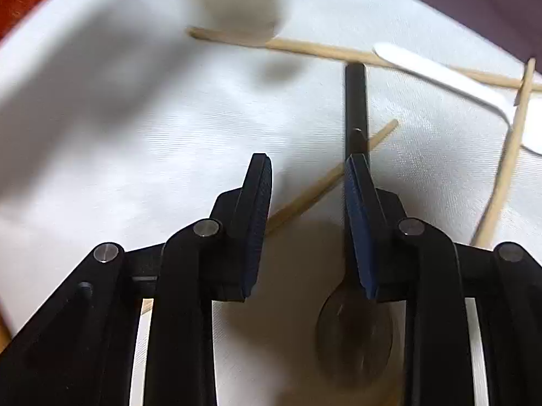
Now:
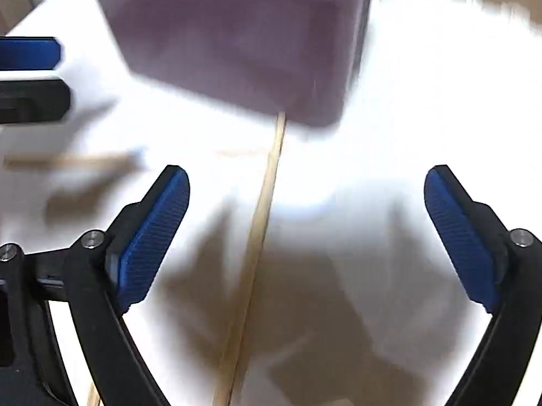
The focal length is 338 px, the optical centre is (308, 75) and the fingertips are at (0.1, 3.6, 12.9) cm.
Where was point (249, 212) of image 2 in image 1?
[496, 140]
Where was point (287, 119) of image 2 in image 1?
[534, 66]
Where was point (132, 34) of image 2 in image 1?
out of view
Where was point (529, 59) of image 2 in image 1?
out of view
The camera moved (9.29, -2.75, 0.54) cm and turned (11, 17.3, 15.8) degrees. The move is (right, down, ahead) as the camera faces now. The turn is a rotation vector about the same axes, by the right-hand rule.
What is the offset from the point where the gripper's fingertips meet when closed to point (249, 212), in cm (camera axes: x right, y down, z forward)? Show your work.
Match in image 1: (496, 140)
Lens distortion: too large to triangulate
Estimated depth ≈ 17.0 cm
Right of the camera ≈ -3.2 cm
Down from the camera ≈ 7.5 cm
Offset = (right, down, depth) - fingertips = (-3.2, 7.5, 17.0) - (0.1, 3.6, 12.9) = (-3.3, 3.9, 4.1) cm
Would the fingertips close on that exact spot? no
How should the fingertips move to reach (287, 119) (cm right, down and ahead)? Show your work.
Match in image 1: (534, 66)
Lens distortion: too large to triangulate
Estimated depth ≈ 21.3 cm
Right of the camera = (x - centre x) · depth / focal length = (287 - 308) · 21.3 / 338 = -1.3 cm
Down from the camera = (y - centre y) · depth / focal length = (119 - 75) · 21.3 / 338 = 2.8 cm
Offset = (right, down, depth) - fingertips = (-1.3, 2.8, 21.3) - (0.1, 3.6, 12.9) = (-1.4, -0.8, 8.4) cm
Would the fingertips close on that exact spot? no
